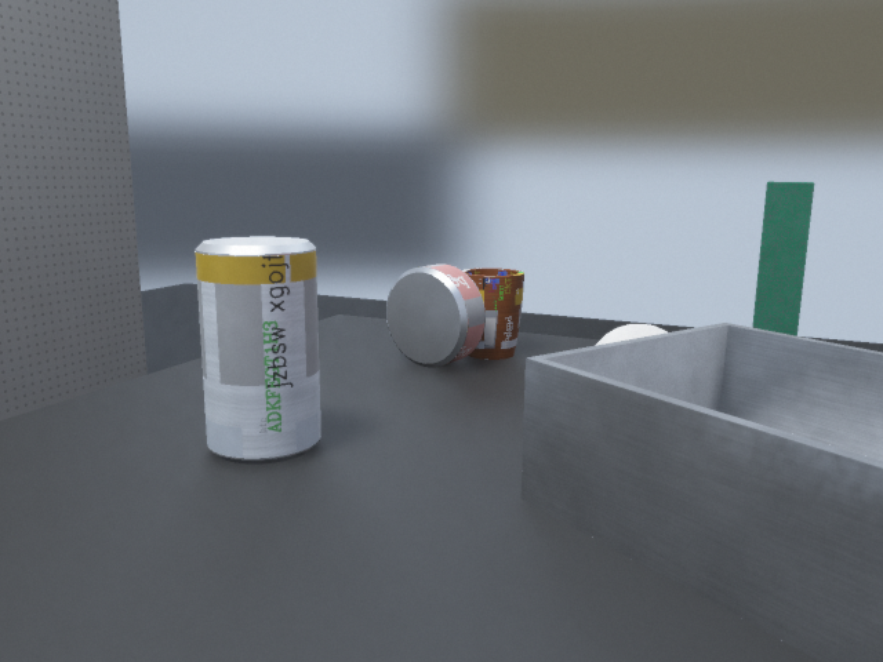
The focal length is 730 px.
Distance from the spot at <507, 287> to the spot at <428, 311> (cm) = 7.5
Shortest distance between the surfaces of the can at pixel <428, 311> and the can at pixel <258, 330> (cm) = 16.7
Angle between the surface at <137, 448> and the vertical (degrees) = 90
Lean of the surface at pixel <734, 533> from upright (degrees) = 0
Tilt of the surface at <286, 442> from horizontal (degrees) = 90
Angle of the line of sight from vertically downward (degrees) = 78
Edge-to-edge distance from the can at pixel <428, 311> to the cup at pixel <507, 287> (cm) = 1.3
